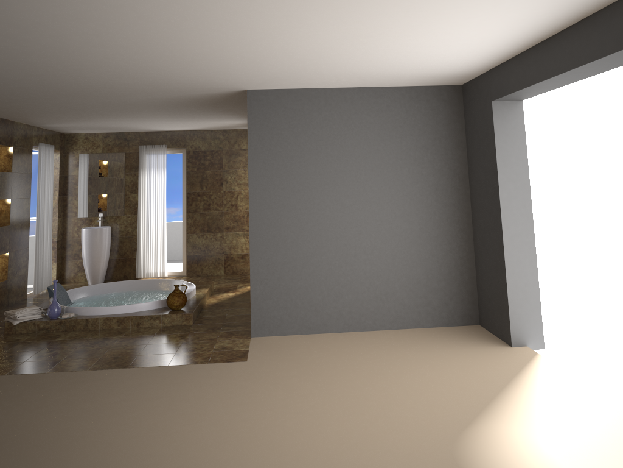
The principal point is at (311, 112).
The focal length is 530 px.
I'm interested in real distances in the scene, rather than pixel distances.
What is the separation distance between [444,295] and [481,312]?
0.40 meters

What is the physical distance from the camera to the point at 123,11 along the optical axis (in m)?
3.01

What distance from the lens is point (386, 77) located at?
5.19 m

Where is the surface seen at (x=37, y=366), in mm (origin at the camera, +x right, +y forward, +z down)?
(-2381, 4568, 2200)

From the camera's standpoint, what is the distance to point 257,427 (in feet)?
10.7

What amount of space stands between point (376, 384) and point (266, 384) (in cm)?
83

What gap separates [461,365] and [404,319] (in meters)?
1.14

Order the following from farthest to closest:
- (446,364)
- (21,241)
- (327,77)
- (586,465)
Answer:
1. (21,241)
2. (327,77)
3. (446,364)
4. (586,465)

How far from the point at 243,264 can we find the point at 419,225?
4.44 meters

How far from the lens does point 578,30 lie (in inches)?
139

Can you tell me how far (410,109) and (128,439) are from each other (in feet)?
12.6

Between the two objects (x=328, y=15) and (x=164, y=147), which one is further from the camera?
(x=164, y=147)

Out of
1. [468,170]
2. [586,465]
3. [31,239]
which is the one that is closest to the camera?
[586,465]

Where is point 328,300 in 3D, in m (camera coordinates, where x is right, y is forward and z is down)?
(0.17, 5.32, 1.90)

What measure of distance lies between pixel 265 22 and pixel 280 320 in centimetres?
328

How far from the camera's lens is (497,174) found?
4.86 meters

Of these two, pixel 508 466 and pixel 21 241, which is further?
pixel 21 241

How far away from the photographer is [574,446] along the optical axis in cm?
291

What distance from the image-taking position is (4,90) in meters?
5.17

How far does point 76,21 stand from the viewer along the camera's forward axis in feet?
10.3

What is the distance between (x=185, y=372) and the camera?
429 centimetres

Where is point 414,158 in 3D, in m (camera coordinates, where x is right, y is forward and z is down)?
(1.09, 5.58, 0.48)

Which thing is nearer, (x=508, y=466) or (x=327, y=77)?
(x=508, y=466)
